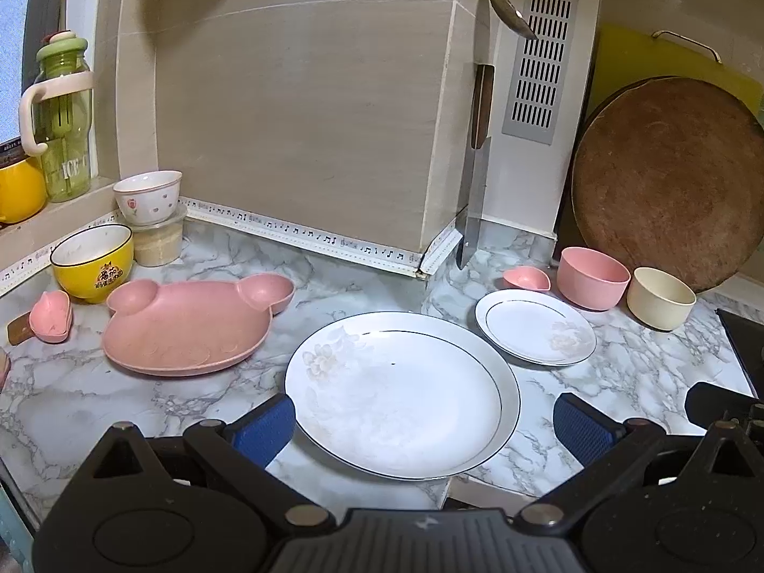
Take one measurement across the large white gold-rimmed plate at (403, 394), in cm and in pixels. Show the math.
Physical size ≈ 20.3 cm
Edges: (287, 367), (517, 424)
Size in pixels = sqrt((517 - 287)^2 + (424 - 367)^2) = 237 px
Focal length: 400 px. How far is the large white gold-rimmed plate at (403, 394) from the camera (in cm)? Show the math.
Depth = focal length * physical size / size in pixels = 400 * 20.3 / 237 = 34.3 cm
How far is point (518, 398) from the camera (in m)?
0.342
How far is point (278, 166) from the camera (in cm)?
46.8
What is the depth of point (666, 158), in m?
0.505
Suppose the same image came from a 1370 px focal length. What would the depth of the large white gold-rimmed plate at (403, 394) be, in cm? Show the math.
Depth = focal length * physical size / size in pixels = 1370 * 20.3 / 237 = 117.3 cm
